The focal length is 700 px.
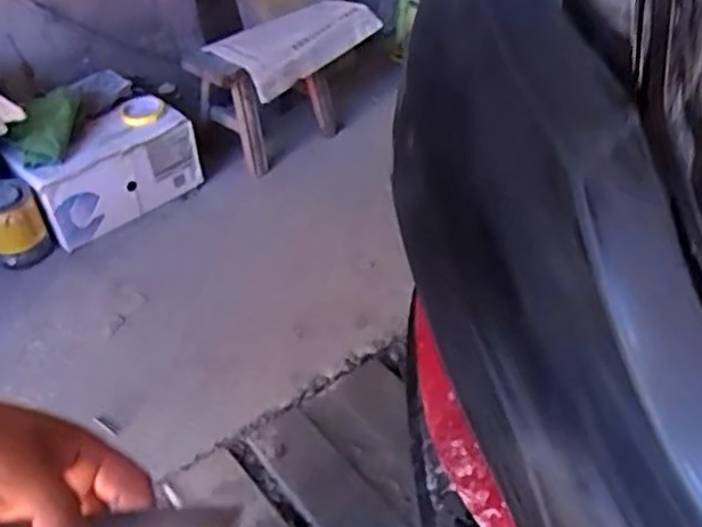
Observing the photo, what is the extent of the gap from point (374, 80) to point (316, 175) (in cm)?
40.8

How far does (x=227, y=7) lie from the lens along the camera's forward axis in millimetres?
1743

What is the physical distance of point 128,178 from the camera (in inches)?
56.96

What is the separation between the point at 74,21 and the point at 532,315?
145.2cm

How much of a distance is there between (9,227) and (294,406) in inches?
25.79

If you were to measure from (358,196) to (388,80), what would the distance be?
477 millimetres

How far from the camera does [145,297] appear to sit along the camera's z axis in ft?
4.318

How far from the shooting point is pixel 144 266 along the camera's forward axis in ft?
4.570

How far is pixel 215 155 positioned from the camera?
1607 millimetres

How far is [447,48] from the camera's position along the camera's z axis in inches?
19.67

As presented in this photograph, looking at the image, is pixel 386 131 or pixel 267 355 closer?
pixel 267 355

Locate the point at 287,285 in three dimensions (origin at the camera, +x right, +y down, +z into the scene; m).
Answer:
(-0.122, 0.043, 1.364)

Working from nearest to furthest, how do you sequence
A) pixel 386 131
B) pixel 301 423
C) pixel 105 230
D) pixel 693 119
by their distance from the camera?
pixel 693 119, pixel 301 423, pixel 105 230, pixel 386 131

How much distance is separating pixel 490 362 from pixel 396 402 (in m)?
0.755

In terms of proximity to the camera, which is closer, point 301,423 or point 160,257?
point 301,423

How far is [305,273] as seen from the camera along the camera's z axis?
1402mm

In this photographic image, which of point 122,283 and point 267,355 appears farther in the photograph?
point 122,283

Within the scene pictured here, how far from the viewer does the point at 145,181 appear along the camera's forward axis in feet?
4.842

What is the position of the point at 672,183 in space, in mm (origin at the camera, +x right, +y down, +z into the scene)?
(141, -35, 304)

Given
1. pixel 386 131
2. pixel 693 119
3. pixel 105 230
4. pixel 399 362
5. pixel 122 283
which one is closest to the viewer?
pixel 693 119

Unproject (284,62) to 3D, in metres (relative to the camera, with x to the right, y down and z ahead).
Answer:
(-0.141, -0.427, 1.492)

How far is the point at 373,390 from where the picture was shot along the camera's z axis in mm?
1171

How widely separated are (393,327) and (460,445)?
64.6 cm
